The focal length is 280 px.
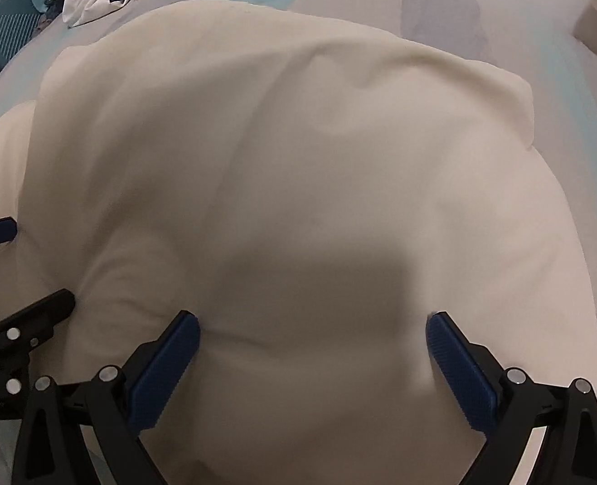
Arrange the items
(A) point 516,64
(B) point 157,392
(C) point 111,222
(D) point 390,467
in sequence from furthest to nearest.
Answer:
(A) point 516,64, (C) point 111,222, (D) point 390,467, (B) point 157,392

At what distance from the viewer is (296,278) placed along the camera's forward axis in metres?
0.12

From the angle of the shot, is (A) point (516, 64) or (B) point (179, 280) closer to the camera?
(B) point (179, 280)

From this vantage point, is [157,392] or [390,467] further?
[390,467]

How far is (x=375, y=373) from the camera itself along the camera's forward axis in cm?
11.2

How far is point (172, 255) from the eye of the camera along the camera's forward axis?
129 millimetres

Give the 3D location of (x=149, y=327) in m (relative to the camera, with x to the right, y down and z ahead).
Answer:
(-0.073, 0.041, 0.118)

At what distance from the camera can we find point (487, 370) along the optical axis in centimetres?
6.9

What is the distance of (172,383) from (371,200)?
116 millimetres

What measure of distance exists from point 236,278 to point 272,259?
0.02 metres

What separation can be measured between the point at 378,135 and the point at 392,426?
0.14 m

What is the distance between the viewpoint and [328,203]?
12.6 cm

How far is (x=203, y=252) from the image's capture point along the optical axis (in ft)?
0.42

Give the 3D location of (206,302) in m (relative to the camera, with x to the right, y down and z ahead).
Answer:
(-0.043, 0.028, 0.123)

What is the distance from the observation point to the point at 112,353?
0.11 metres

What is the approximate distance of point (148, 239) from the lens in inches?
5.13

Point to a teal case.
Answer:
(5, 29)
